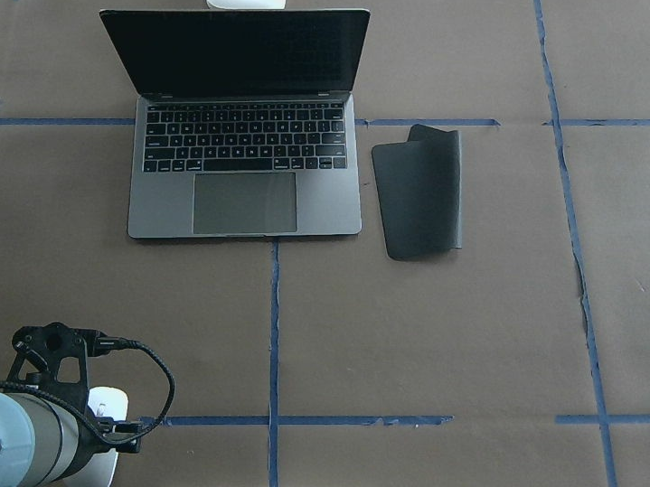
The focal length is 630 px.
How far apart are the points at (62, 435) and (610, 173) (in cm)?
75.6
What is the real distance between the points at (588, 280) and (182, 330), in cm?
52.6
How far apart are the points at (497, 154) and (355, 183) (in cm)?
20.8
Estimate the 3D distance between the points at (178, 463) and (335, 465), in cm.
18.4
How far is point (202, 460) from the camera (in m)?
0.737
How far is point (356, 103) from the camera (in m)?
0.902
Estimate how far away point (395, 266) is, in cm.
82.4
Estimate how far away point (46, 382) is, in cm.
55.8
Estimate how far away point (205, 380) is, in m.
0.768
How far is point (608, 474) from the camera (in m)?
0.737
